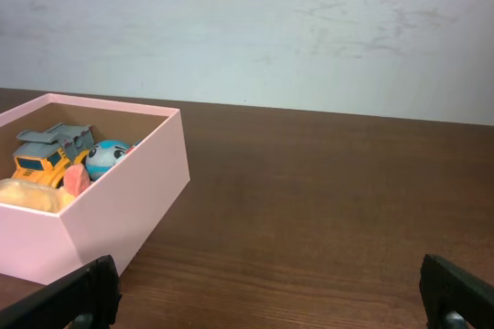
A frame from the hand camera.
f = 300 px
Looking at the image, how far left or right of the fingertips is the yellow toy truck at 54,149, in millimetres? Left by 238 millimetres
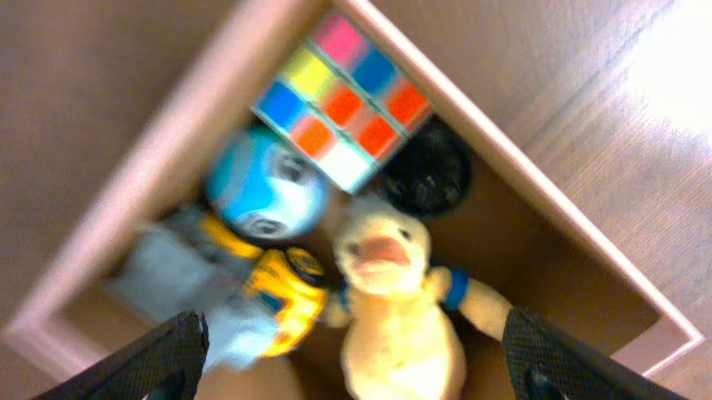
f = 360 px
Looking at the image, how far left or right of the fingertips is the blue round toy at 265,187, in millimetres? Left by 42 millimetres
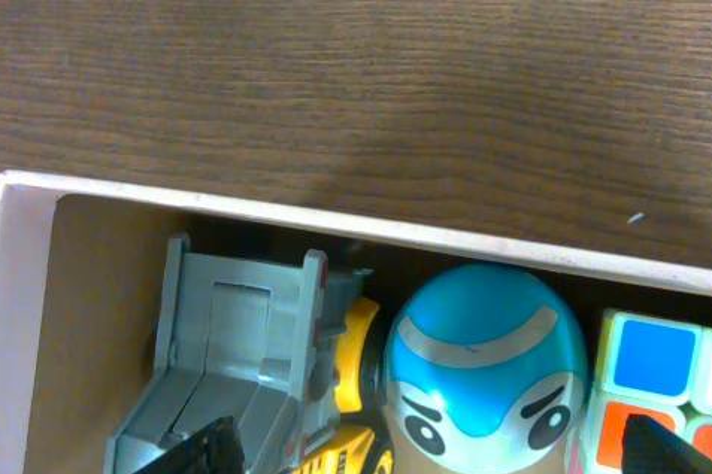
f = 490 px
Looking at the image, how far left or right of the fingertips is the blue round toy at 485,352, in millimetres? Right by 16 millimetres
